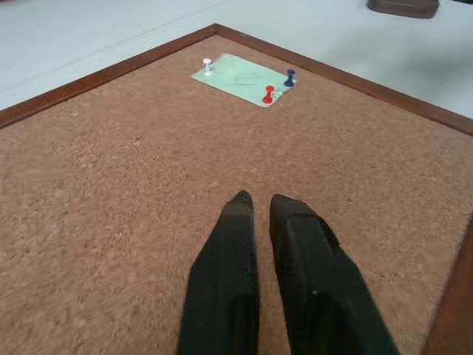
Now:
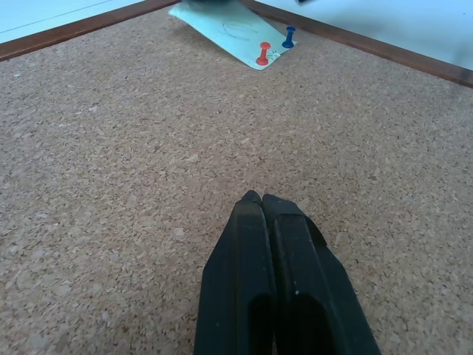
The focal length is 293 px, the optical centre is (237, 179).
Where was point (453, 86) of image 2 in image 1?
[422, 121]
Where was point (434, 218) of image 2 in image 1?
[392, 231]
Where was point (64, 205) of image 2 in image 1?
[124, 219]
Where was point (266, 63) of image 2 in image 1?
[270, 101]
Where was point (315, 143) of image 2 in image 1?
[308, 171]
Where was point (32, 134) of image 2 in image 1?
[93, 164]
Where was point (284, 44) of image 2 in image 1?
[285, 83]
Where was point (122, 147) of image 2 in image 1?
[161, 175]
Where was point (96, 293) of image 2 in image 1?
[153, 280]
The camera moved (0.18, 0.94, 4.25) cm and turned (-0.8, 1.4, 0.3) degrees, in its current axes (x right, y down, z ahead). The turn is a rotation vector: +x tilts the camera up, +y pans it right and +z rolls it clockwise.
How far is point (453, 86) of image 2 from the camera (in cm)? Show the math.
Match in image 1: (422, 121)
Lens distortion: small
With the camera's turn undone = (422, 121) rotated by (0.8, -1.4, -0.3) degrees = (412, 117)
Disparity in x = 412 - 453 = -41 px
Pixels from centre = 412 - 237 = 175 px
Depth = (focal length × move right - pixels from centre × move ahead) / disparity = (293 × 0.18 - 175 × 4.25) / (-41) = (52.74 - 743.75) / (-41) = -691.01 / (-41) = 16.9 cm
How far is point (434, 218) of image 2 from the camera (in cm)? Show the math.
Match in image 1: (392, 231)
Lens distortion: small
With the camera's turn undone = (392, 231) rotated by (0.8, -1.4, -0.3) degrees = (383, 225)
Disparity in x = 383 - 434 = -51 px
Pixels from centre = 383 - 237 = 146 px
Depth = (focal length × move right - pixels from centre × move ahead) / disparity = (293 × 0.18 - 146 × 4.25) / (-51) = (52.74 - 620.5) / (-51) = -567.76 / (-51) = 11.1 cm
